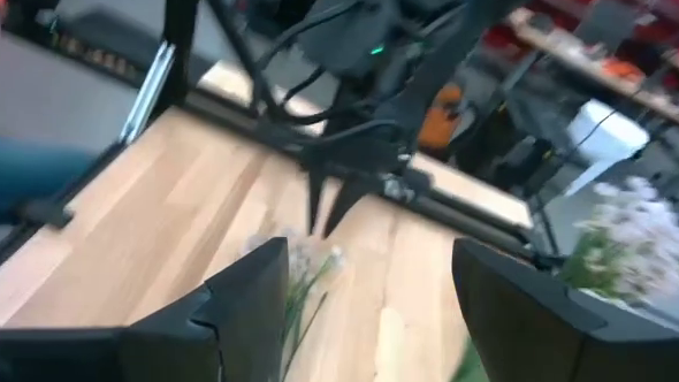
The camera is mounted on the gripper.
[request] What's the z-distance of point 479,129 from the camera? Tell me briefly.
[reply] Seen from the camera, point 479,129 lies at a depth of 7.8 feet.
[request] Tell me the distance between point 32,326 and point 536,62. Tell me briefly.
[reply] The distance of point 32,326 from point 536,62 is about 11.6 feet.
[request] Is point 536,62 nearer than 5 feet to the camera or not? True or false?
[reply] False
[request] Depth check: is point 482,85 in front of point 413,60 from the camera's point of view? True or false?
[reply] False
